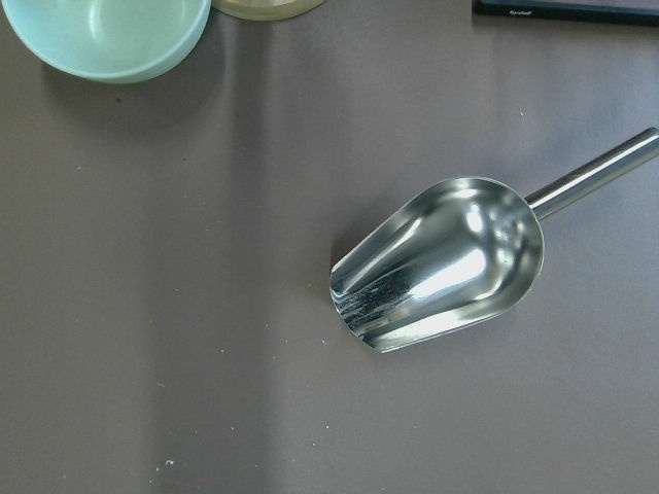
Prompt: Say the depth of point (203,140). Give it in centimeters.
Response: It's about 35.4 cm away.

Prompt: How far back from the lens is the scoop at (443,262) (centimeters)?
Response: Close to 32.9 cm.

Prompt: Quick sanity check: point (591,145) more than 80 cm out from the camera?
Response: no

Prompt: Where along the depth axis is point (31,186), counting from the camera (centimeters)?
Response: Approximately 35.2 cm.

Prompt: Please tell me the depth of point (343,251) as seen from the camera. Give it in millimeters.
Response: Estimated at 355 mm.

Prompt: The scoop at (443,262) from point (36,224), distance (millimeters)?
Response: Best guess: 298 mm.

